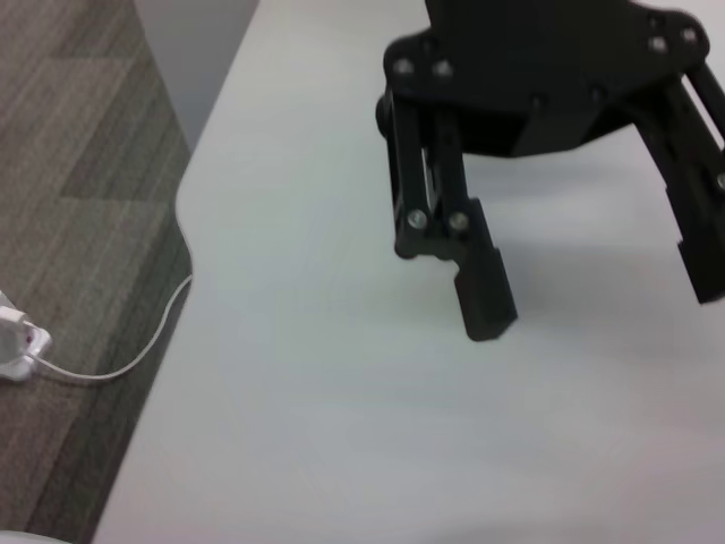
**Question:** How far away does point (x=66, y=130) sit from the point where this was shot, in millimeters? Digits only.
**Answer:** 1541

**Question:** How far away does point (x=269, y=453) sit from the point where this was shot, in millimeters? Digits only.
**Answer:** 240

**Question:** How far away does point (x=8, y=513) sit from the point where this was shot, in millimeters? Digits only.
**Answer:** 1007

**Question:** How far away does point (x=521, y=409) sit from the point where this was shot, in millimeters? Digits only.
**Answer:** 244

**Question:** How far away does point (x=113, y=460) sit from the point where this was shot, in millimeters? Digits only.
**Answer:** 1048

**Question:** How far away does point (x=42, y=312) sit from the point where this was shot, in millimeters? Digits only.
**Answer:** 1229

